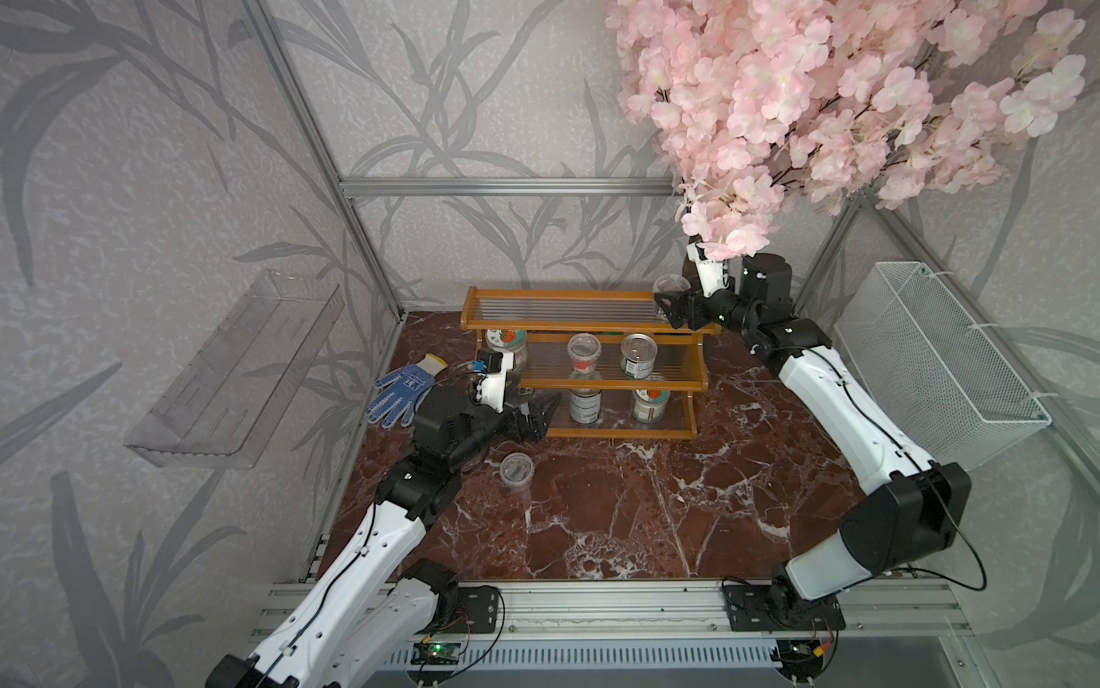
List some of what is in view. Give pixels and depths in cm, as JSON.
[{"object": "clear seed jar", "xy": [517, 468], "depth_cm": 86.6}, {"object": "orange wooden three-tier shelf", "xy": [619, 368], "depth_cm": 89.4}, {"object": "clear seed jar", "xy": [666, 282], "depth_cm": 80.1}, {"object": "aluminium horizontal back bar", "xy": [353, 188], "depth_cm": 95.2}, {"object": "clear seed jar middle shelf", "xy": [584, 348], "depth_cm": 86.8}, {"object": "jar with red green lid", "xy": [507, 340], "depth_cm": 85.0}]
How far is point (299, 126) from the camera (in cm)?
84.0
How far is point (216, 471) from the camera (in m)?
0.66
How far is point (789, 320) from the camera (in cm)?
61.2
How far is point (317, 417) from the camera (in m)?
0.92
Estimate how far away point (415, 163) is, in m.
0.94
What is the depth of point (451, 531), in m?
0.84
